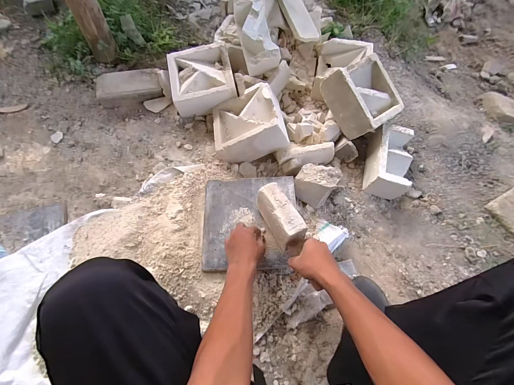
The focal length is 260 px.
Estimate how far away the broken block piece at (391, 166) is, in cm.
79.4
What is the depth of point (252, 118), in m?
0.75
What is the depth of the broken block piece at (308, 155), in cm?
78.5
